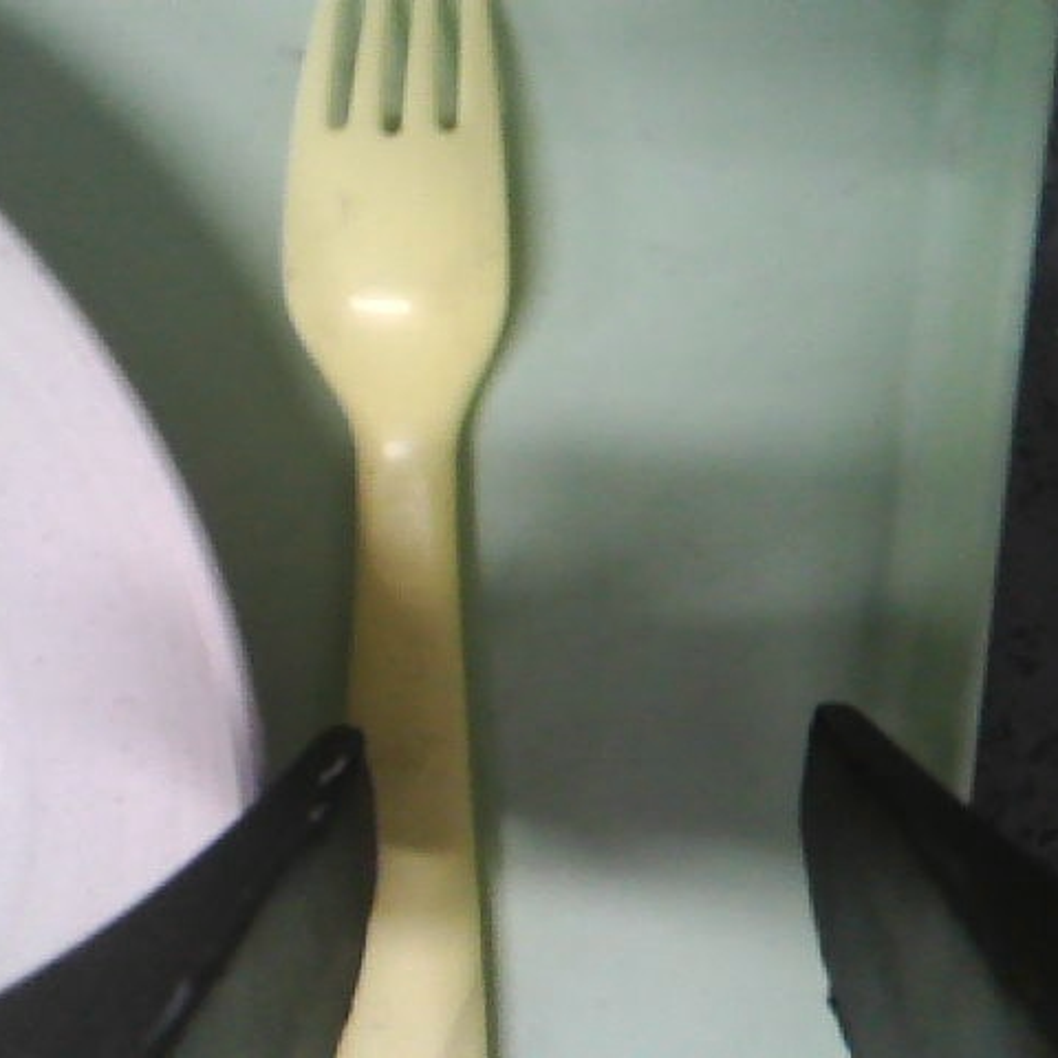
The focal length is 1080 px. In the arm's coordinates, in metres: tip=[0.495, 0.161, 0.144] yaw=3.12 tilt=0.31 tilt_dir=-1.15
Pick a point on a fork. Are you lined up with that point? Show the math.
Fork: at (411, 441)
Going straight down, the gripper lands at: (630, 743)
Gap right in the picture ~ -0.024 m
Gap up in the picture ~ 0.038 m
Picture right, in the arm's axes = (cos(yaw), sin(yaw)) = (cos(3.12), sin(3.12)) = (-1.000, 0.022)
Picture up, in the arm's axes = (-sin(yaw), cos(yaw)) = (-0.022, -1.000)
Move = gap right * picture right + gap up * picture up = -0.024 * (-1.000, 0.022) + 0.038 * (-0.022, -1.000) = (0.023, -0.039) m
Target = tip + move = (0.495, 0.161) + (0.023, -0.039) = (0.518, 0.122) m
Length of the move = sqrt(0.023**2 + (-0.039)**2) = 0.045 m
Lined up (within 0.02 m)? 0.045 >= 0.02, so no
